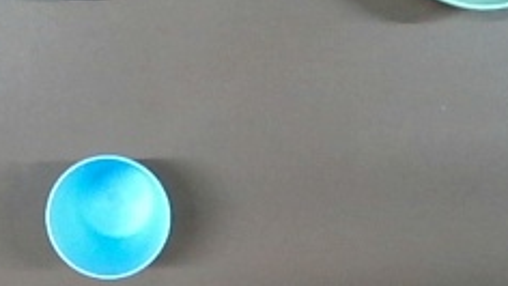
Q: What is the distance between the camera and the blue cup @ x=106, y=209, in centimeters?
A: 58.4 centimeters
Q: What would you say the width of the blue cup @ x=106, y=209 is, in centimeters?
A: 8.1 centimeters
